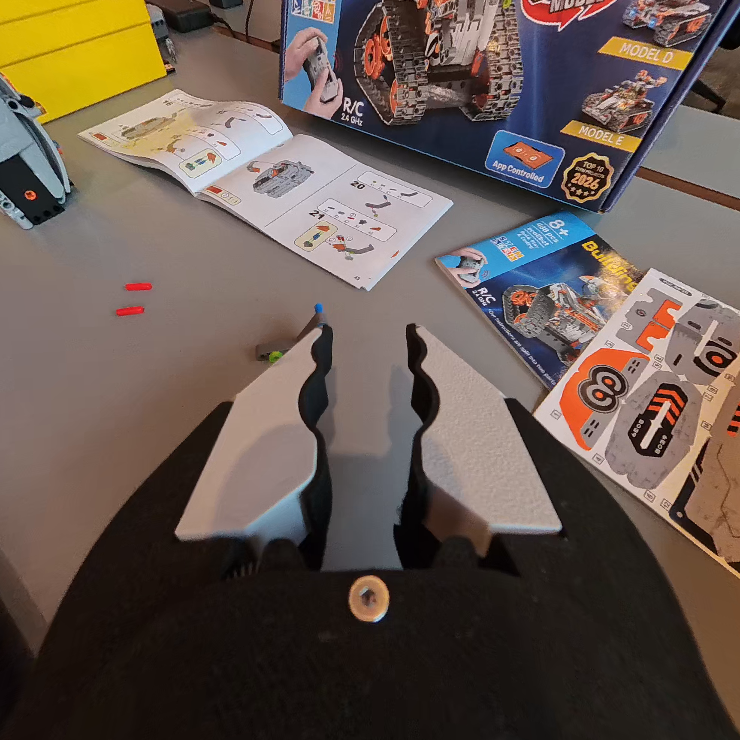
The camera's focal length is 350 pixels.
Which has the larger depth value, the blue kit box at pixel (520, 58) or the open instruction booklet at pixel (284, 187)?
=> open instruction booklet
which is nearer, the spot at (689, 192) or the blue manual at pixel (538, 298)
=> blue manual at pixel (538, 298)
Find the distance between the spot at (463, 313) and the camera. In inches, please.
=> 9.1
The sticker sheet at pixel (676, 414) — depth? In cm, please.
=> 18.9
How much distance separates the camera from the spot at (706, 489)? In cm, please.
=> 16.9
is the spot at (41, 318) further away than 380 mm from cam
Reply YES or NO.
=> NO
